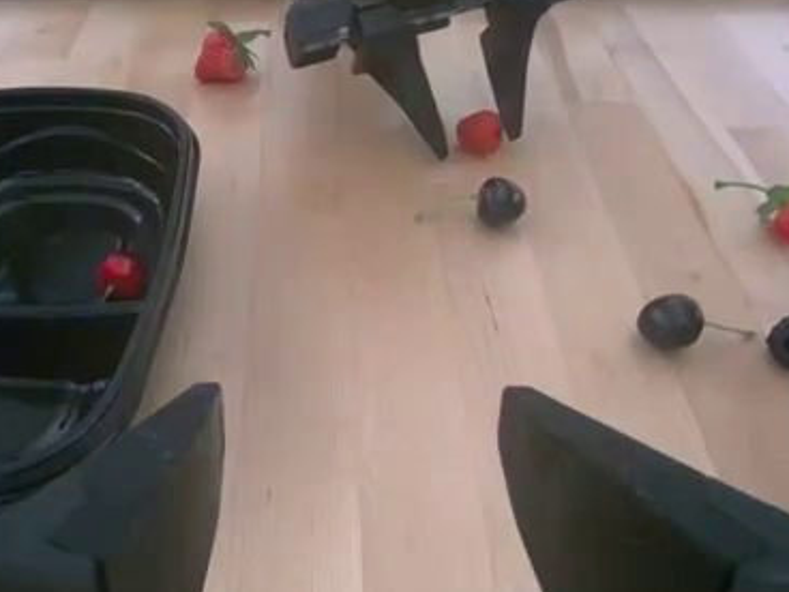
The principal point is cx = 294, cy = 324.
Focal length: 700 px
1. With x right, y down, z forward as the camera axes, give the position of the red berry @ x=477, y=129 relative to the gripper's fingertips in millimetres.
(95, -131, 294)
